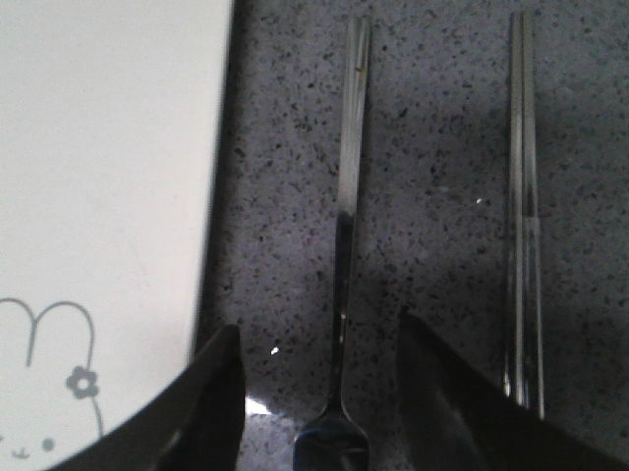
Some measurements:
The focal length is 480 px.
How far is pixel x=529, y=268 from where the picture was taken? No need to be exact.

16 cm

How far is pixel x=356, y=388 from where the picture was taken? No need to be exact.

17 cm

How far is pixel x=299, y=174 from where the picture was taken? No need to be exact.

18 cm

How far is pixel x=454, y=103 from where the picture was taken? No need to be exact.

18 cm

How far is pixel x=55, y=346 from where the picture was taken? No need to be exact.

17 cm

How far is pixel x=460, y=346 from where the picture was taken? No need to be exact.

16 cm

